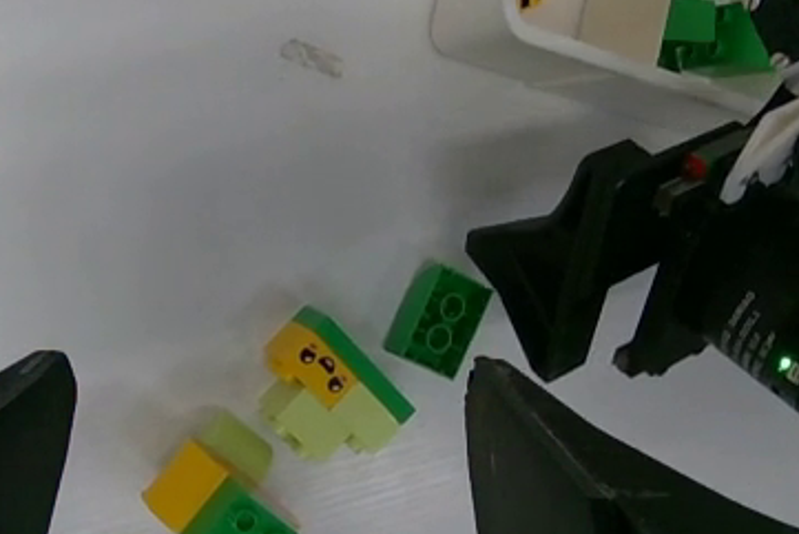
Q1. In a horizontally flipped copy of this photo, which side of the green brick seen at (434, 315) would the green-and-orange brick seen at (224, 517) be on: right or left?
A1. Right.

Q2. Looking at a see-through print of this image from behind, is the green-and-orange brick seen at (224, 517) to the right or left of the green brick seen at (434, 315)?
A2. Right.

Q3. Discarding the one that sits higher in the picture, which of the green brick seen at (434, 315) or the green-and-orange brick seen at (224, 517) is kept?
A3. The green-and-orange brick.

